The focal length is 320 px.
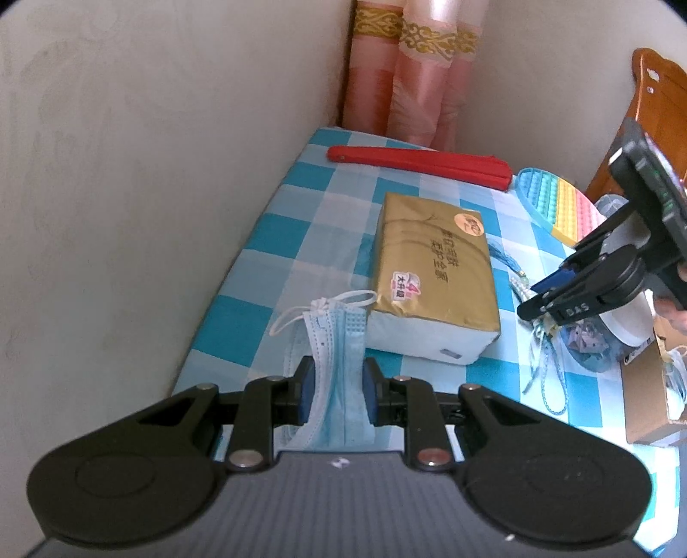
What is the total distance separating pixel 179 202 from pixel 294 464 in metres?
0.18

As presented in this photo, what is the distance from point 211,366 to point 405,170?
355 mm

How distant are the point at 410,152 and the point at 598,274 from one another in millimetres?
331

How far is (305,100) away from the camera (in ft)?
1.22

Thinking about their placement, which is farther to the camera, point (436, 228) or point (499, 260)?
point (499, 260)

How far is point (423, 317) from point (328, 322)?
0.269 feet

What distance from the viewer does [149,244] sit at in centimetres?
15.9

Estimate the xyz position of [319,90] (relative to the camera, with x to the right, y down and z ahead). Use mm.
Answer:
(-32, -300, 418)

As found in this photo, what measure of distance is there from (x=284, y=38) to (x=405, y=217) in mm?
214

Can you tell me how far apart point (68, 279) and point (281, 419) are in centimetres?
11.0

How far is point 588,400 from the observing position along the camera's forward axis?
0.762ft

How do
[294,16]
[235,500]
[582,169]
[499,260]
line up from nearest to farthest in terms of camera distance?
[235,500], [294,16], [499,260], [582,169]

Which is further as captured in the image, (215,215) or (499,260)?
(499,260)

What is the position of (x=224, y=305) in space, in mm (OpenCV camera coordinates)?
(-100, 14, 265)

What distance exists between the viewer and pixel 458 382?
0.24 meters

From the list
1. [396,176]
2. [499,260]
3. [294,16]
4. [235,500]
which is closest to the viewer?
[235,500]

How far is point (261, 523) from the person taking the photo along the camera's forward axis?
0.140 ft

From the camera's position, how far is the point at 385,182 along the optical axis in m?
0.40

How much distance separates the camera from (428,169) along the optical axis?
0.42 metres

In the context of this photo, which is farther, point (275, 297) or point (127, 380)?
point (275, 297)

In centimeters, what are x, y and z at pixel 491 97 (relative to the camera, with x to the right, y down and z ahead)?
(53.4, -67.7, 88.9)

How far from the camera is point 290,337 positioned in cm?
25.3

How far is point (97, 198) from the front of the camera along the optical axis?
108mm
